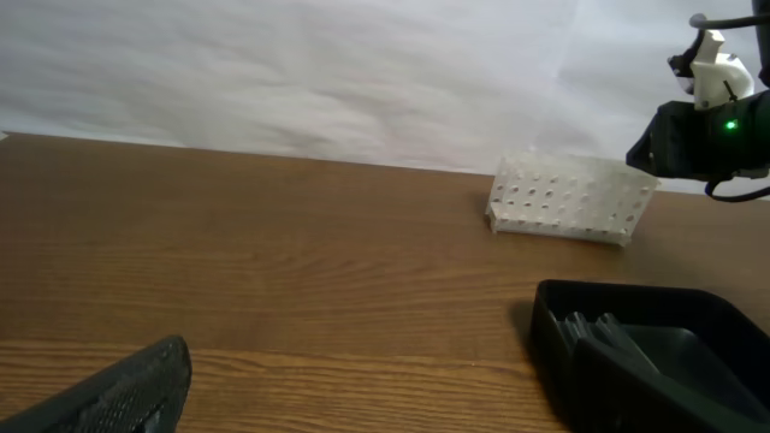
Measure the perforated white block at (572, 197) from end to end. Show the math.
Physical size ≈ 19.1 cm
Edge pixels: (492, 189), (646, 205)
Apparent size = √((646 − 492)² + (205 − 189)²) = 155 px
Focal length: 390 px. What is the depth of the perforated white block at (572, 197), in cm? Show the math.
Depth = focal length × physical size ÷ apparent size = 390 × 19.1 ÷ 155 = 48.1 cm
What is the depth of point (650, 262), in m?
0.472
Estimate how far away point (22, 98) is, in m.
0.566
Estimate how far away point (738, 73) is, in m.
0.350
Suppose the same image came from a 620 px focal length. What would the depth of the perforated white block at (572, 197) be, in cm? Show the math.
Depth = focal length × physical size ÷ apparent size = 620 × 19.1 ÷ 155 = 76.4 cm
